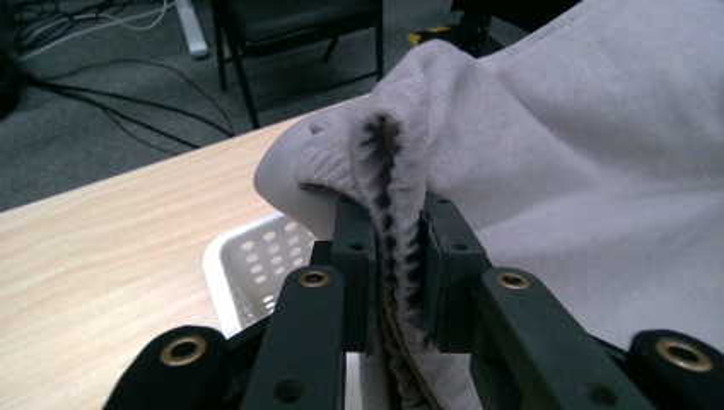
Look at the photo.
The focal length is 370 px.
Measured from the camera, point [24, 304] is 11 inches away.
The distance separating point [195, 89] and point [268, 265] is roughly 53 inches.
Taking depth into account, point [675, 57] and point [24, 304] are 17 inches apart.
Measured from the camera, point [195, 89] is 55 inches away.
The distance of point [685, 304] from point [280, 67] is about 60 inches.
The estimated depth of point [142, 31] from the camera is 63 inches.
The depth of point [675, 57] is 5 inches.
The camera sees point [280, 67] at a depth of 58 inches.
